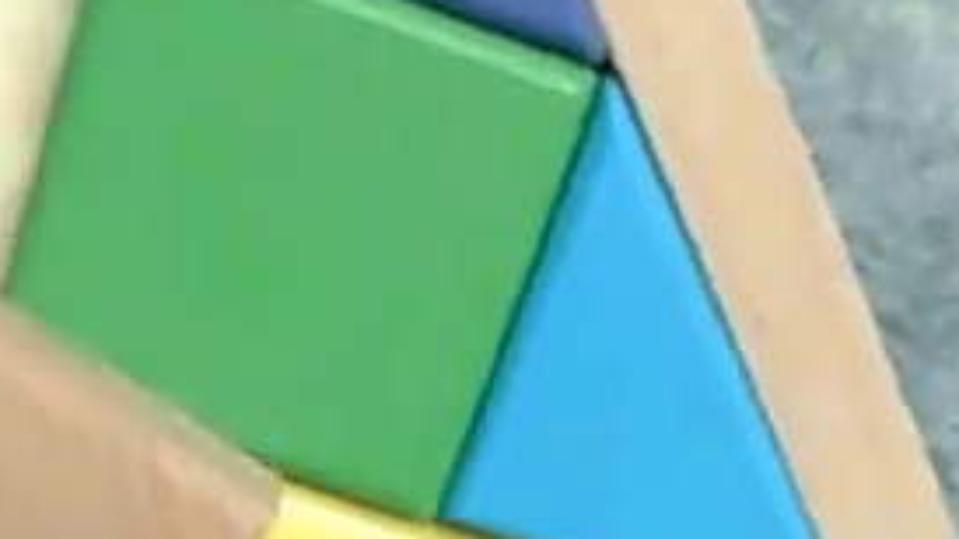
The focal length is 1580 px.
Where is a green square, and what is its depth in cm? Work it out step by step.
Location: (299, 173)
Endpoints: (50, 128), (517, 298)
Size in the image = sqrt((517 - 50)^2 + (298 - 128)^2) = 497 px
Actual size ≈ 3.5 cm
Depth = focal length * actual size / size in the image = 1580 * 3.5 / 497 = 11.1 cm
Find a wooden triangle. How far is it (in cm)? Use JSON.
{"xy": [89, 523], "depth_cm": 11.1}
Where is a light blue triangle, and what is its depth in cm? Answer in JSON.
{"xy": [628, 456], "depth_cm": 11.6}
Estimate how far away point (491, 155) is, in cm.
11.0
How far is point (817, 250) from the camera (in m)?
0.11
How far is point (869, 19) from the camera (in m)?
0.12
